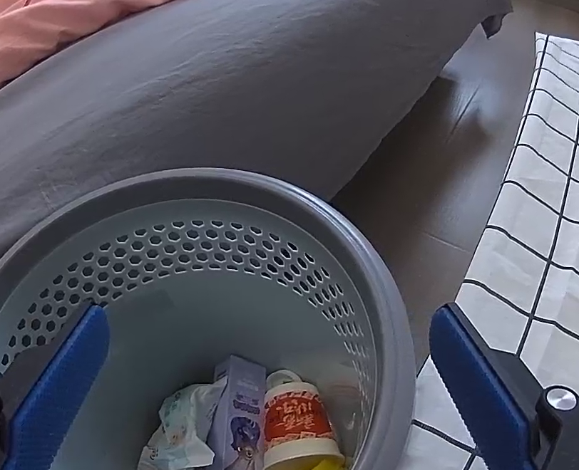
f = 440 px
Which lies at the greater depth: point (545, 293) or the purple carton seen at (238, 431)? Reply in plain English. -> For point (545, 293) versus the purple carton seen at (238, 431), the deeper object is the purple carton seen at (238, 431).
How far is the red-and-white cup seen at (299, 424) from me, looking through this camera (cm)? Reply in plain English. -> The range from the camera to the red-and-white cup seen at (299, 424) is 35.6 cm.
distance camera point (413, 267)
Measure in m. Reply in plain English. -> Along the camera's viewing axis, point (413, 267) is 0.780 m out.
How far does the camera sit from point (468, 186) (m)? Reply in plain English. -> The distance between the lens and point (468, 186) is 0.888 m.
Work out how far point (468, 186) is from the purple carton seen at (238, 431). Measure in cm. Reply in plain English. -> Taking depth into account, point (468, 186) and the purple carton seen at (238, 431) are 73.0 cm apart.
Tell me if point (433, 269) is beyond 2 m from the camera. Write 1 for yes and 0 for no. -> 0
